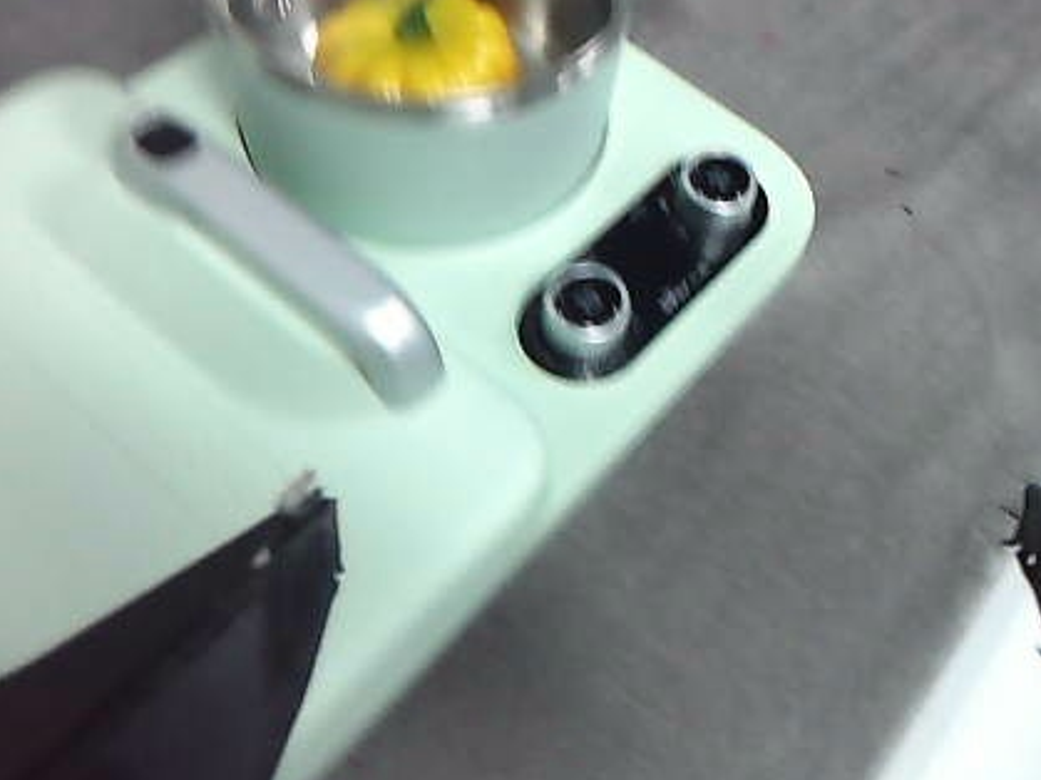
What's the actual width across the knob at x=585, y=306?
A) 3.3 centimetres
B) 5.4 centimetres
A
